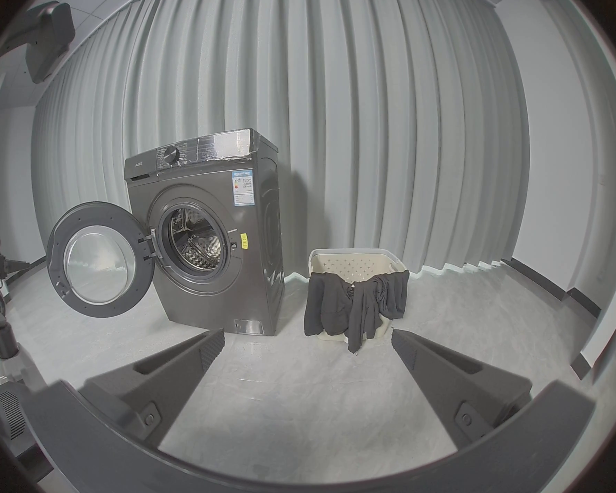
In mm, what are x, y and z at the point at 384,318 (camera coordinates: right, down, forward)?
(313, 294, 676)

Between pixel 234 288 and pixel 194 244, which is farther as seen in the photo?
pixel 194 244

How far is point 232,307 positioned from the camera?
699mm

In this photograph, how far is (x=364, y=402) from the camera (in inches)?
19.00

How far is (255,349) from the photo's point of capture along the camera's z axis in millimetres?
708

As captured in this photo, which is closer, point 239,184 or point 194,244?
point 239,184

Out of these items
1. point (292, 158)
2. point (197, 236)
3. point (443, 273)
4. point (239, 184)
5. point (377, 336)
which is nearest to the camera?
point (239, 184)

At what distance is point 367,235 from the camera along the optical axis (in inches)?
44.61

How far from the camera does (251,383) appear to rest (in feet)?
1.829

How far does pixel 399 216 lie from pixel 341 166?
1.604 feet

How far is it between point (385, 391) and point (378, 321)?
26.6 centimetres

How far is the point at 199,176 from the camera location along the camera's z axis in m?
0.506

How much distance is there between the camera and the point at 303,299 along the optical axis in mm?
1046

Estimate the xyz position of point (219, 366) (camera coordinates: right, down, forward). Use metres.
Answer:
(-0.358, 0.493, 0.609)

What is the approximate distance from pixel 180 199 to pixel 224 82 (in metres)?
0.908

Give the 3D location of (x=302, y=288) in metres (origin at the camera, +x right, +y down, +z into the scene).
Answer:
(-0.033, 0.269, 1.154)

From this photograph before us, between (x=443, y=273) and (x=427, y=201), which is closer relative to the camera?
(x=427, y=201)

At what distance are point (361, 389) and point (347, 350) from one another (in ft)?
0.621

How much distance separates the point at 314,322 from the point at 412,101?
133.4cm

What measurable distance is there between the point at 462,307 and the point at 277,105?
1604mm

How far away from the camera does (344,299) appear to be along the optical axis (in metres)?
0.605

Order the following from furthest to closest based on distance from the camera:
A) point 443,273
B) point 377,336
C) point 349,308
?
1. point 443,273
2. point 377,336
3. point 349,308

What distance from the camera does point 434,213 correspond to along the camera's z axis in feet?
3.640
